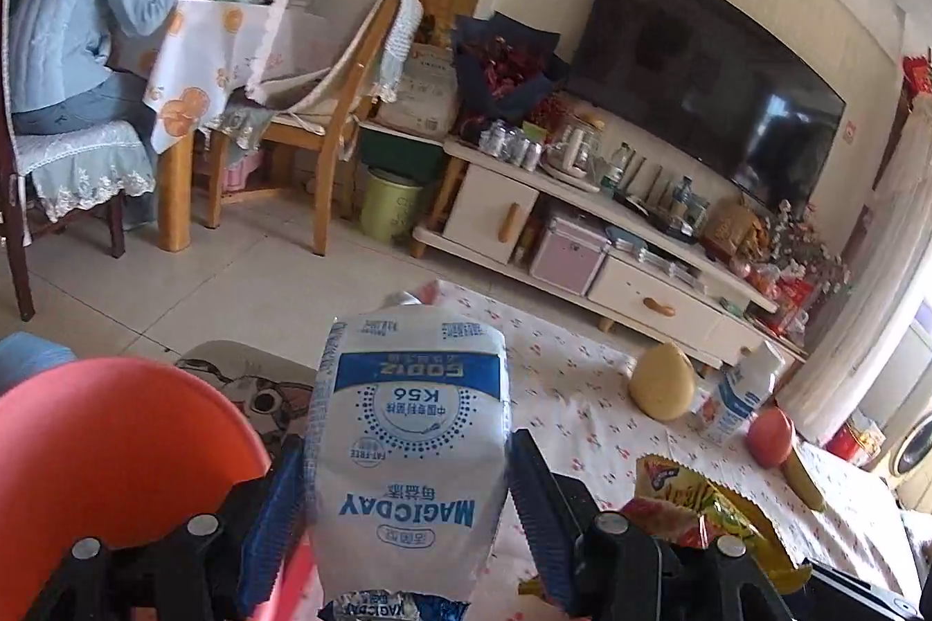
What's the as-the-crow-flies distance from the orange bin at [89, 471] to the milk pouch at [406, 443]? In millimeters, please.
Around 273 mm

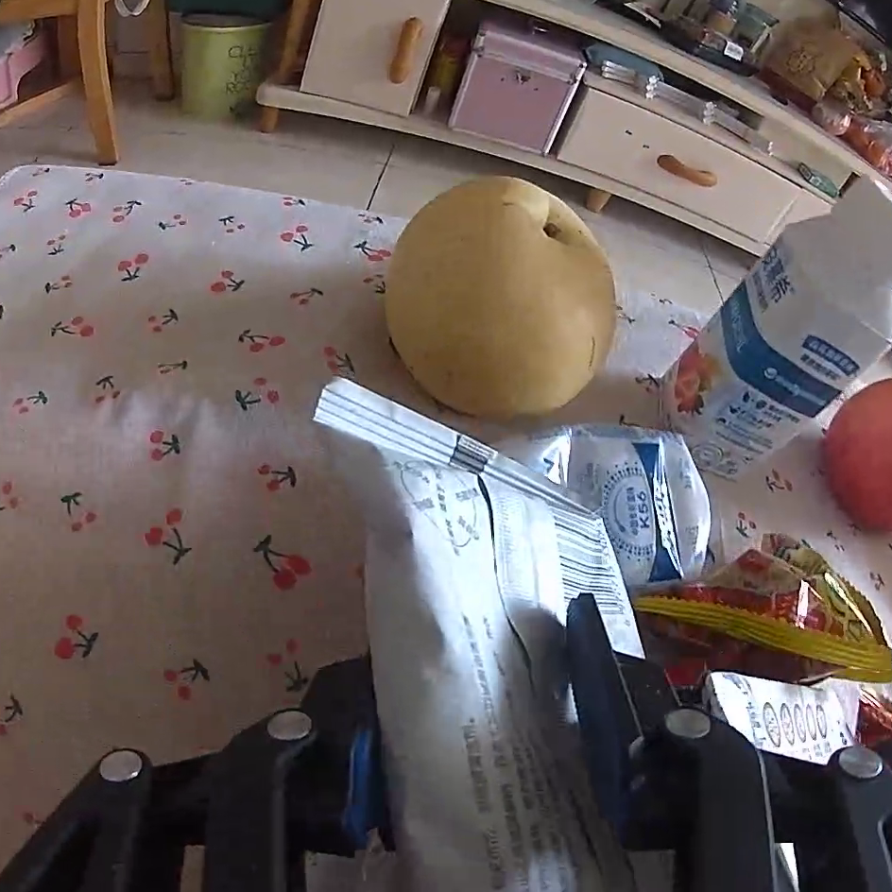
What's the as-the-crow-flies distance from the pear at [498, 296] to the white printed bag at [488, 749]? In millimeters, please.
Around 123 mm

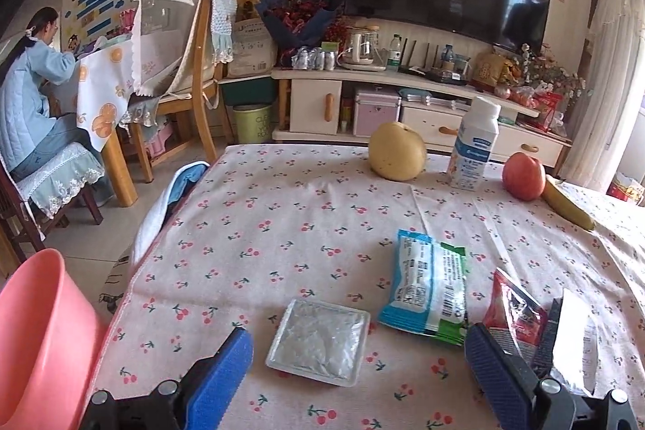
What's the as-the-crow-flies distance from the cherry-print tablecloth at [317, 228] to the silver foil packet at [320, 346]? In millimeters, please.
Around 138 mm

